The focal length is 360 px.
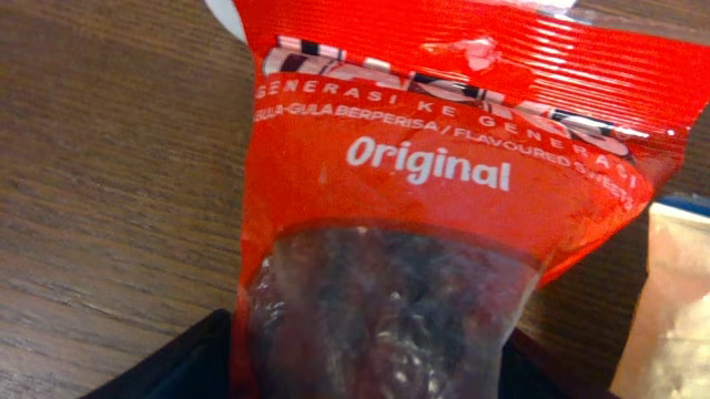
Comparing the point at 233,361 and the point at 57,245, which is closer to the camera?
the point at 233,361

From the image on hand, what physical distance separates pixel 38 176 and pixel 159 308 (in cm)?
6.2

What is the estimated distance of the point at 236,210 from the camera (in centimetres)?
11.9

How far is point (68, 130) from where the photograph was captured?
4.85 inches

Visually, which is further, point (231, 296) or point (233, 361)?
point (231, 296)

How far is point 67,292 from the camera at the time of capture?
0.114 m

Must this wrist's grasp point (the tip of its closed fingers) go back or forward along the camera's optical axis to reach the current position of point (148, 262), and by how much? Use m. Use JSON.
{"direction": "forward", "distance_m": 0.021}

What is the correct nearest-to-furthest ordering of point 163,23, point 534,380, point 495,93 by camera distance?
point 534,380 → point 495,93 → point 163,23

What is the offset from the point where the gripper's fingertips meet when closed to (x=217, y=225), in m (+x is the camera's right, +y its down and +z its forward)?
(-0.044, -0.026, 0.023)

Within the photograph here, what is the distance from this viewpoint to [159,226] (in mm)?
118

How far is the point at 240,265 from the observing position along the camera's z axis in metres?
0.116

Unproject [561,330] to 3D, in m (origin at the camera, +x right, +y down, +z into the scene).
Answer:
(0.066, 0.042, 0.112)

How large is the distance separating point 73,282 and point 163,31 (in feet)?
0.300

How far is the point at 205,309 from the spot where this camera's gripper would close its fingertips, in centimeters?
5.0

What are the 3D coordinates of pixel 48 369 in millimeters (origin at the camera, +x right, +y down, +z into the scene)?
(-93, 53, 110)

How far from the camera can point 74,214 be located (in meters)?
0.118

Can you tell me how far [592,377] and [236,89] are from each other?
0.488 feet

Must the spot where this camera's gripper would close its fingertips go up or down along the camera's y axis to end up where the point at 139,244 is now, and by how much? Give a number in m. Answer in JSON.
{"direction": "up", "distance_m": 0.020}

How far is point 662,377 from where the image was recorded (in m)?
0.103

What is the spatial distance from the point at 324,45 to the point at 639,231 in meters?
0.117

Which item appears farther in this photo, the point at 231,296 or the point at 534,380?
the point at 231,296

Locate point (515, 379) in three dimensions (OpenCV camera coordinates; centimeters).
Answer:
(3.3, 3.6, 7.1)

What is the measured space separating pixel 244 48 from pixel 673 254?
0.516 feet

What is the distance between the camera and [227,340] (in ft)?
0.294

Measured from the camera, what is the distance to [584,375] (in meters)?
0.109

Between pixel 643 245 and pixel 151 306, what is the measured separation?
0.160 metres

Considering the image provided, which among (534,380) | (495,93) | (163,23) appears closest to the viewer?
(534,380)
